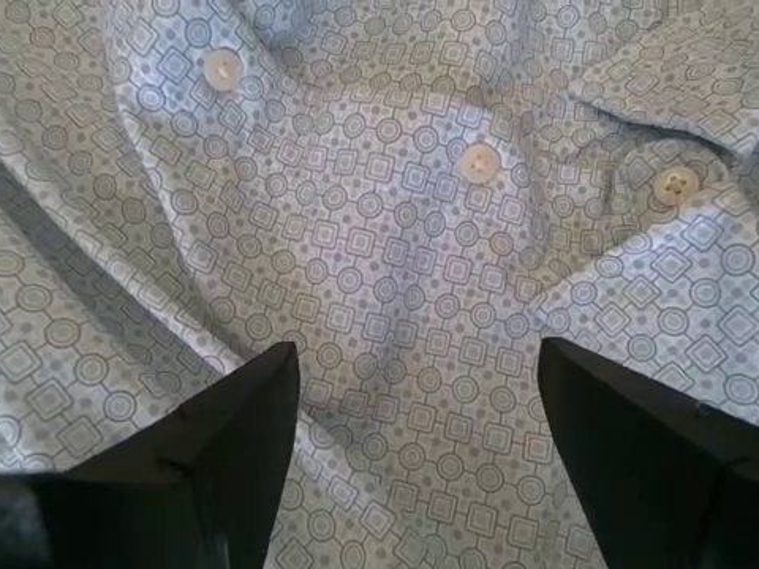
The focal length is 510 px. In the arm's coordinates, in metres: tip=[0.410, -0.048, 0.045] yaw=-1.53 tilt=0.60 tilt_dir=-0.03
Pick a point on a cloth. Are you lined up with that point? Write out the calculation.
Cloth: pixel (136, 223)
Going straight down, the gripper lands at: (397, 385)
Gap right in the picture ≈ -0.084 m
Gap up in the picture ≈ 0.050 m
Picture right, in the arm's axes = (cos(yaw), sin(yaw)) = (cos(-1.53), sin(-1.53)) = (0.041, -0.999)
Picture up, in the arm's axes = (-sin(yaw), cos(yaw)) = (0.999, 0.041)
Move = gap right · picture right + gap up · picture up = -0.084 · (0.041, -0.999) + 0.050 · (0.999, 0.041) = (0.047, 0.086) m
Target = tip + move = (0.410, -0.048) + (0.047, 0.086) = (0.457, 0.038) m
Distance to move = √(0.047² + 0.086²) = 0.098 m
Lined up (within 0.02 m)? 0.098 ≥ 0.02, so no
